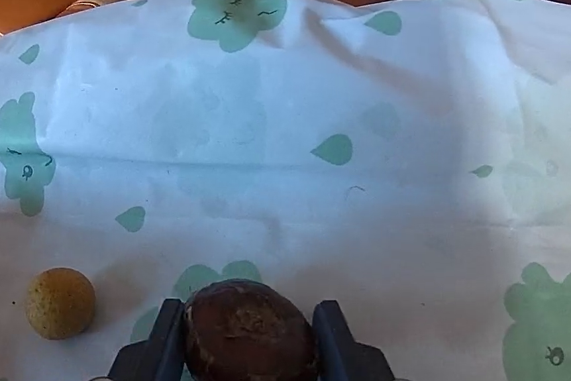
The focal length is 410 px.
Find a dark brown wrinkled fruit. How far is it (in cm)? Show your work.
Position in the image: (252, 351)
Endpoints: (185, 345), (316, 345)
Apparent size = 316 - 185 = 131 px
True size ≈ 3.5 cm
Depth = focal length · true size / apparent size = 410 · 3.5 / 131 = 11.0 cm
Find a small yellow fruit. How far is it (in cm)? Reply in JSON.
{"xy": [59, 303], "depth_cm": 12.8}
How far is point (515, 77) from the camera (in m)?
0.120
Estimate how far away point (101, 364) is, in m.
0.131
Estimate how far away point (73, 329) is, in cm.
13.1
